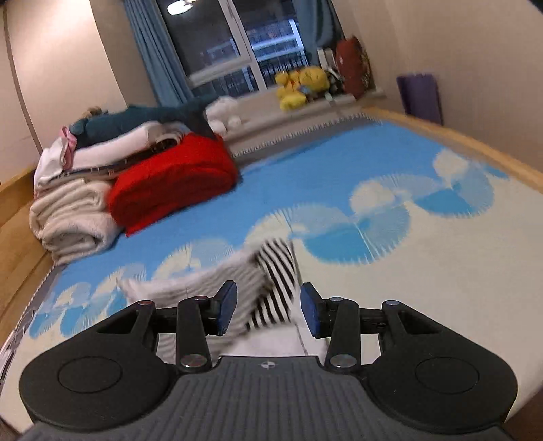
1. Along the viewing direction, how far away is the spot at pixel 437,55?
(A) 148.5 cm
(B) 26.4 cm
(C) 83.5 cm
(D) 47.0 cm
C
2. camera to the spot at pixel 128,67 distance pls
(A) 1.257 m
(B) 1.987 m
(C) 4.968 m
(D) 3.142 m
A
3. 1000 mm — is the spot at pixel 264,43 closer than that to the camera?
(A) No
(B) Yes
A
